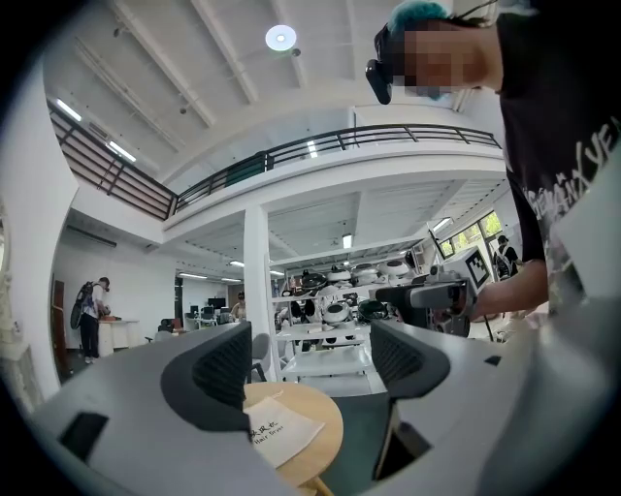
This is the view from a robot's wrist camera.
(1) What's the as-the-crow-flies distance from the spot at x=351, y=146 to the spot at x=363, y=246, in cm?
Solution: around 177.6 cm
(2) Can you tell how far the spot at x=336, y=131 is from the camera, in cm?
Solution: around 213.3 cm
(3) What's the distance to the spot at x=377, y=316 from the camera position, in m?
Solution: around 1.431 m
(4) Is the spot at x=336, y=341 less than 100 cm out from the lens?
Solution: no
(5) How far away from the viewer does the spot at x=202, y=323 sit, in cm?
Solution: around 495.2 cm
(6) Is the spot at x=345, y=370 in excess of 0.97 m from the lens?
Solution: yes
